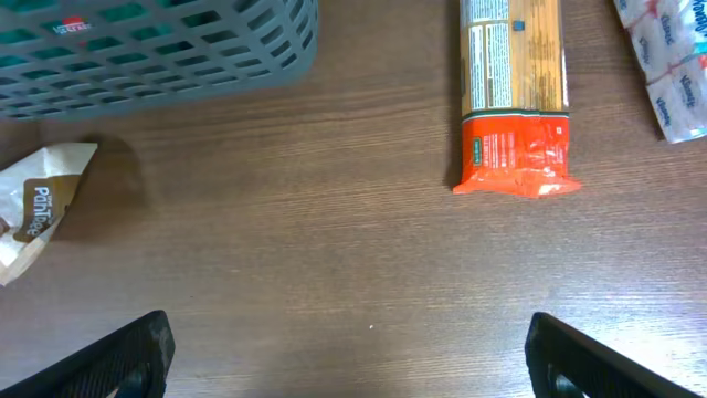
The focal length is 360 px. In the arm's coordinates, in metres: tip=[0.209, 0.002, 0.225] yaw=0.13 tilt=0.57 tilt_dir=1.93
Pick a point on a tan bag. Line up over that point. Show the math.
Tan bag: at (40, 180)
Going straight down, the gripper lands at: (390, 269)
Offset right in the image ~ -0.355 m
Offset up in the image ~ 0.087 m
Image right, in the arm's axes = (cos(yaw), sin(yaw)) = (cos(0.13), sin(0.13)) = (0.992, 0.130)
Image up, in the arm's axes = (-sin(yaw), cos(yaw)) = (-0.130, 0.992)
Move = offset right * image right + offset up * image up = -0.355 * (0.992, 0.130) + 0.087 * (-0.130, 0.992) = (-0.363, 0.040) m
New position = tip + move = (0.209, 0.002) + (-0.363, 0.040) = (-0.154, 0.042) m
Length of the move = sqrt((-0.363)**2 + 0.040**2) = 0.365 m
Lined up to begin with (within 0.02 m)? 0.365 >= 0.02, so no
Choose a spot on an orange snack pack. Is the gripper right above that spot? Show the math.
Orange snack pack: at (514, 103)
Going straight down, the gripper lands at: (390, 269)
Offset right in the image ~ 0.105 m
Offset up in the image ~ 0.139 m
Image right, in the arm's axes = (cos(yaw), sin(yaw)) = (cos(0.13), sin(0.13)) = (0.992, 0.130)
Image up, in the arm's axes = (-sin(yaw), cos(yaw)) = (-0.130, 0.992)
Move = offset right * image right + offset up * image up = 0.105 * (0.992, 0.130) + 0.139 * (-0.130, 0.992) = (0.086, 0.152) m
New position = tip + move = (0.209, 0.002) + (0.086, 0.152) = (0.295, 0.154) m
Length of the move = sqrt(0.086**2 + 0.152**2) = 0.175 m
Lined up (within 0.02 m)? 0.175 >= 0.02, so no
